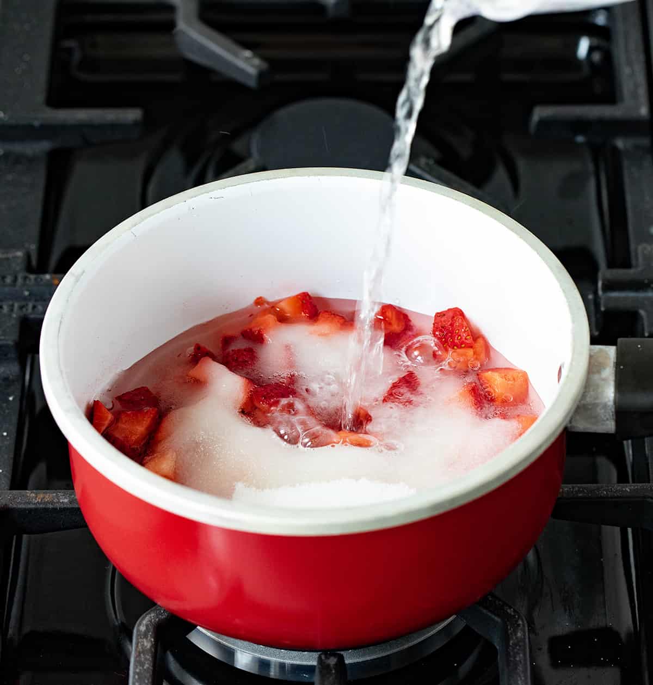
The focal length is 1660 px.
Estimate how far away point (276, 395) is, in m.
0.622
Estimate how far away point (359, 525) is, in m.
0.503
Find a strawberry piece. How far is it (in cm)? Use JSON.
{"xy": [133, 430], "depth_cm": 60.2}
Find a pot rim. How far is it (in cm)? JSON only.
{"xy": [302, 517], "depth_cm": 50.2}
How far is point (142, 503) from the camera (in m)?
0.522
